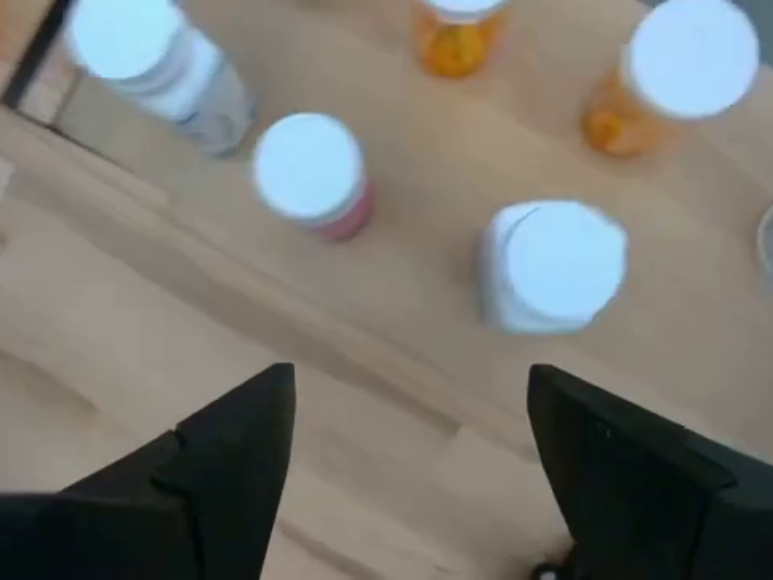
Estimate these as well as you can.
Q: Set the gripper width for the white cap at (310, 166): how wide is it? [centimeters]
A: My estimate is 3.8 cm.
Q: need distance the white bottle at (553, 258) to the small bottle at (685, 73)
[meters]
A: About 0.083 m.
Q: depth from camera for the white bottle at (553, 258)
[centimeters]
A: Looks like 17.5 cm.
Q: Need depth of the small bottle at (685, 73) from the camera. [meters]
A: 0.183 m, roughly.
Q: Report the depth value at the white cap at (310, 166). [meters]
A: Approximately 0.184 m.
